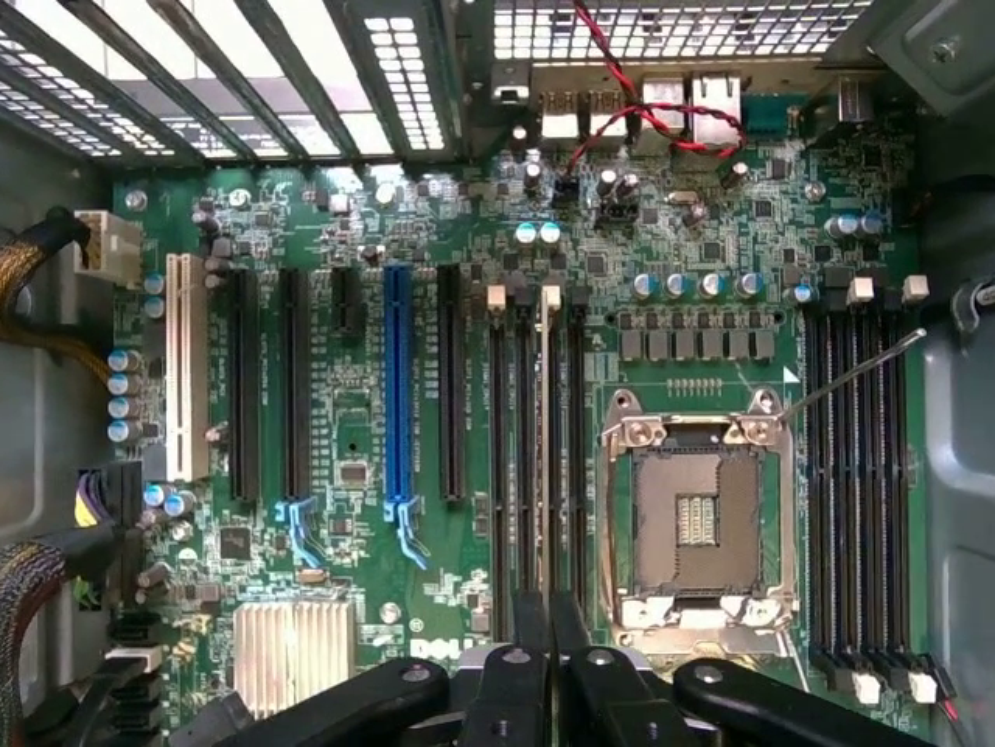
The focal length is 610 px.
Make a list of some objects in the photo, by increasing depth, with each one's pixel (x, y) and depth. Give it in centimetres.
- white expansion slot: [187, 363]; 22.9 cm
- cylindrical capacitor: [607, 182]; 23.1 cm
- blue expansion slot: [400, 503]; 23.2 cm
- cylindrical capacitor: [736, 175]; 23.3 cm
- cylindrical capacitor: [118, 431]; 23.4 cm
- cylindrical capacitor: [202, 220]; 23.4 cm
- cylindrical capacitor: [750, 285]; 23.4 cm
- cylindrical capacitor: [117, 383]; 23.4 cm
- cylindrical capacitor: [117, 406]; 23.4 cm
- cylindrical capacitor: [677, 285]; 23.4 cm
- cylindrical capacitor: [711, 285]; 23.5 cm
- cylindrical capacitor: [182, 503]; 23.5 cm
- cylindrical capacitor: [120, 360]; 23.5 cm
- cylindrical capacitor: [837, 227]; 23.5 cm
- cylindrical capacitor: [644, 285]; 23.5 cm
- cylindrical capacitor: [157, 573]; 23.5 cm
- black memory slot: [294, 285]; 23.6 cm
- black expansion slot: [244, 333]; 23.8 cm
- black memory slot: [450, 318]; 23.9 cm

